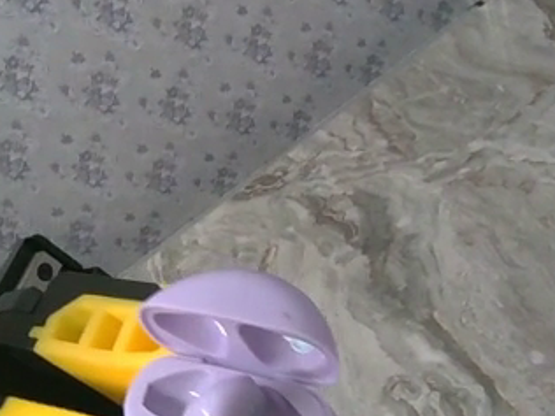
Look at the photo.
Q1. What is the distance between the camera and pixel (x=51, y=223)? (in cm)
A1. 74.1

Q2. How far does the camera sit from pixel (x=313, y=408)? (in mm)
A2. 147

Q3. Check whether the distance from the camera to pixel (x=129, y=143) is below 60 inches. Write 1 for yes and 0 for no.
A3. 1

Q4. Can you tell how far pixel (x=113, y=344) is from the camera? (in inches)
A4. 7.5

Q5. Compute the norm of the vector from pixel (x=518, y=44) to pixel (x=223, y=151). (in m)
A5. 0.342

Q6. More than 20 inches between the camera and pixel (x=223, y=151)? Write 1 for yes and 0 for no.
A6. 1

